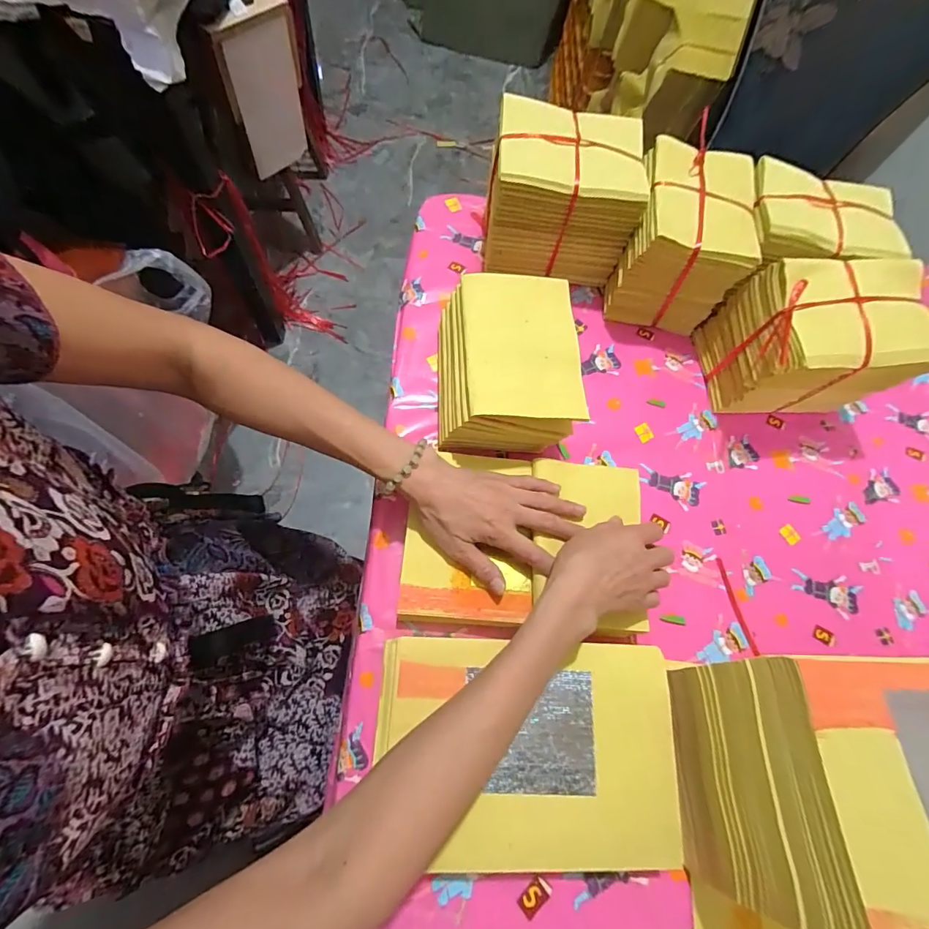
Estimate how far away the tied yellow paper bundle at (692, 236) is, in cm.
54.7
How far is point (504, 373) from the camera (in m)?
0.420
